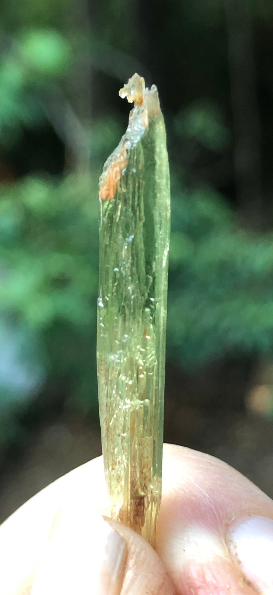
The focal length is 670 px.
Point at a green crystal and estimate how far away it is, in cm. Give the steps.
Pixel: (132, 309)
Opposite edges: (132, 527), (136, 77)
Size in pixels = sqrt((136 - 132)**2 + (527 - 77)**2) = 450 px
Actual size ~ 4.9 cm
Depth = focal length * actual size / size in pixels = 670 * 4.9 / 450 = 7.3 cm
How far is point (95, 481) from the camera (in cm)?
8.9
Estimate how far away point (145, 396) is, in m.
0.075
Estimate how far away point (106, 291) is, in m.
0.073
